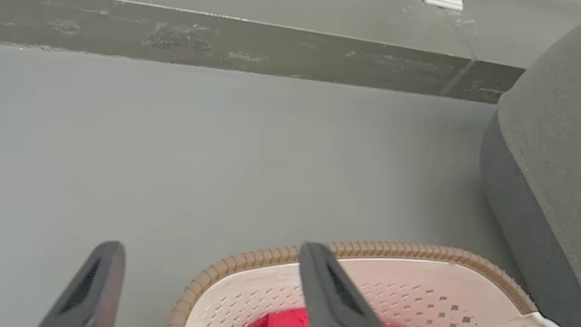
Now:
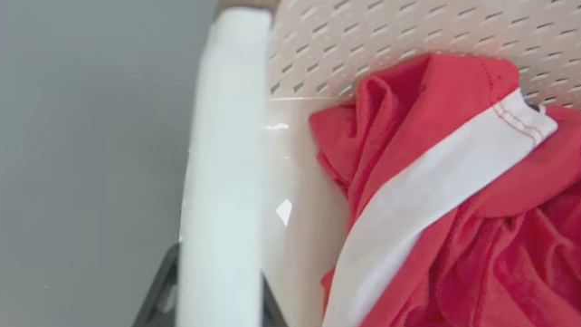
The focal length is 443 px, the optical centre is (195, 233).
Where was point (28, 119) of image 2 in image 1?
out of view
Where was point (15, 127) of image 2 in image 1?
out of view
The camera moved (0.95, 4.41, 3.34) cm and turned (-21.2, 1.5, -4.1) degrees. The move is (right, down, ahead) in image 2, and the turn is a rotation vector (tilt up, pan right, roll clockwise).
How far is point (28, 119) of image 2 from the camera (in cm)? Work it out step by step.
In image 1: out of view, so can't triangulate
Depth by eye ≈ 30.0 cm
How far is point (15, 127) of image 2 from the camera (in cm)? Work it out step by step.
In image 1: out of view, so can't triangulate
Depth by eye ≈ 30.0 cm
